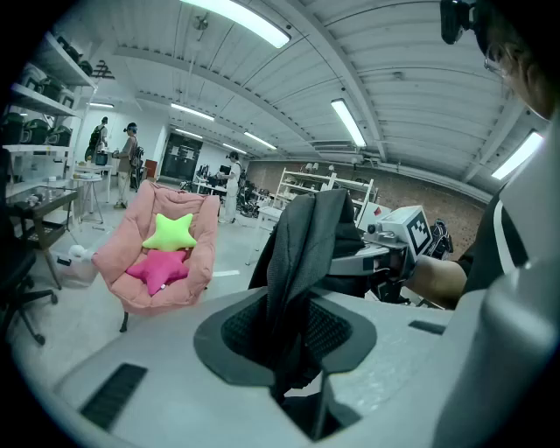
(1) Could you work out the distance between the spot at (337, 123) and the spot at (162, 262)? Use meters.
Solution: 3.62
(2) Which of the spot at (168, 152) or the spot at (337, 123) is the shorter distance from the camera?
Solution: spot at (337, 123)
(3) the spot at (162, 262) further than 0.3 metres from cam
Solution: yes
(4) Is the spot at (219, 185) farther from the camera than the spot at (346, 116)?
Solution: yes
(5) What's the distance from my viewpoint to the spot at (248, 115)? Use meters.
Solution: 3.06
(6) How far off is the spot at (203, 109) from whoever took this picture? Use meters.
Solution: 2.93
(7) In three-dimensional space, how far apart are the spot at (248, 115) and the spot at (168, 152)? Use meters.
Solution: 4.25
